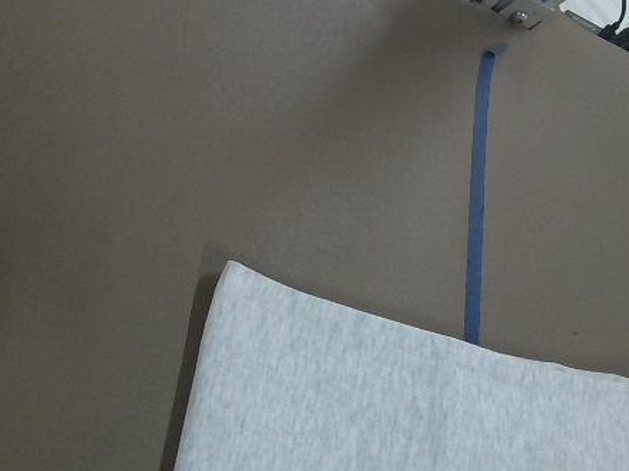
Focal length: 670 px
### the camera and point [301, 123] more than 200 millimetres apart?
Yes

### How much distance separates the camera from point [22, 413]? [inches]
Estimated at 9.5 inches.

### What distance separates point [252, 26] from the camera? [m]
Looks like 0.335 metres.

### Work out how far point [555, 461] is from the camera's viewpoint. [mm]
Looks like 355 millimetres.

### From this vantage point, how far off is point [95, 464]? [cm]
That's 24.9 centimetres.

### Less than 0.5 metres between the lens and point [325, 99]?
Yes

